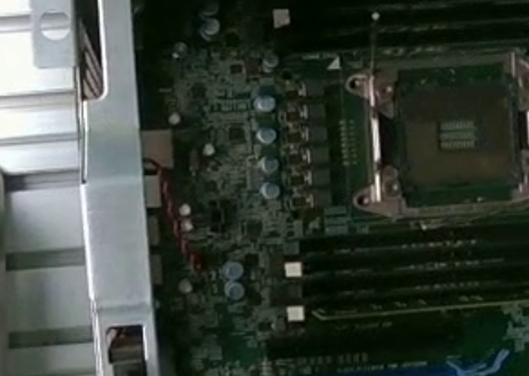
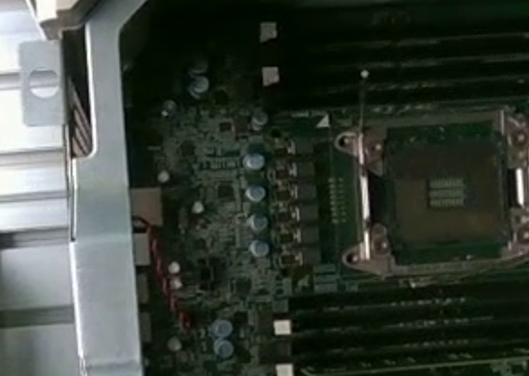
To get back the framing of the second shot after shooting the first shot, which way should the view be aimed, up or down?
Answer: Up
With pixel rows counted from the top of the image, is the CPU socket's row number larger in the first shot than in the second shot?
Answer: No
